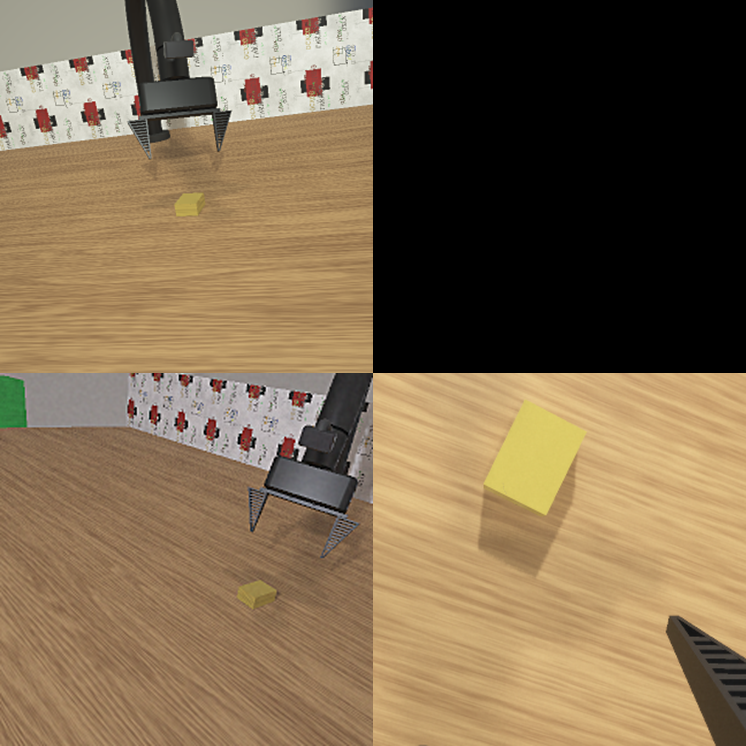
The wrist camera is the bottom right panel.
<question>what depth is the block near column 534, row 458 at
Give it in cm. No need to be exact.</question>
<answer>19cm</answer>
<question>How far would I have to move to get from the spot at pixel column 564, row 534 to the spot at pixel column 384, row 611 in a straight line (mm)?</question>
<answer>100mm</answer>
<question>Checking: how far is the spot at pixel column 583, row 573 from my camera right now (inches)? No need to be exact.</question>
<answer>9in</answer>
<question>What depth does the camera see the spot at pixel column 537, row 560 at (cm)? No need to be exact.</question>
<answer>22cm</answer>
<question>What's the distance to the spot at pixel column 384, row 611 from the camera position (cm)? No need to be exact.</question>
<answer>20cm</answer>
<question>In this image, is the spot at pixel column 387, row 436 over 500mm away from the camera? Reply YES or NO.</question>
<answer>NO</answer>
